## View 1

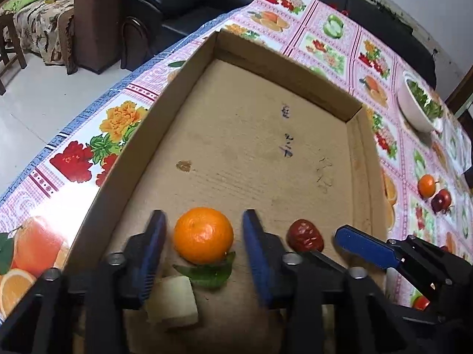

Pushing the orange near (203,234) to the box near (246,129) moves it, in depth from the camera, farther
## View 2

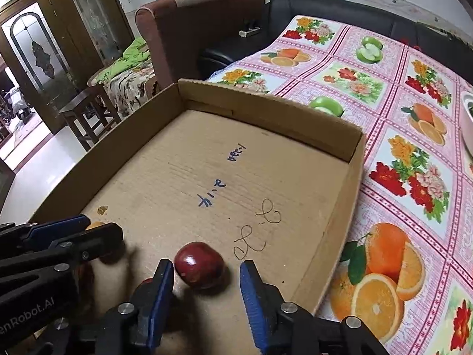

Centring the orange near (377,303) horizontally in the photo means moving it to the left.
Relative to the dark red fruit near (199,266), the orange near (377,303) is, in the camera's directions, 12 centimetres right, 3 centimetres down and 1 centimetre back.
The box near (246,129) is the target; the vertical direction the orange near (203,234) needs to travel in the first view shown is up.
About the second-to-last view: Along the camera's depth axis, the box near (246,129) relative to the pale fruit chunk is farther.
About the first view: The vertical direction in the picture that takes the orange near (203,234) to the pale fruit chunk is down.
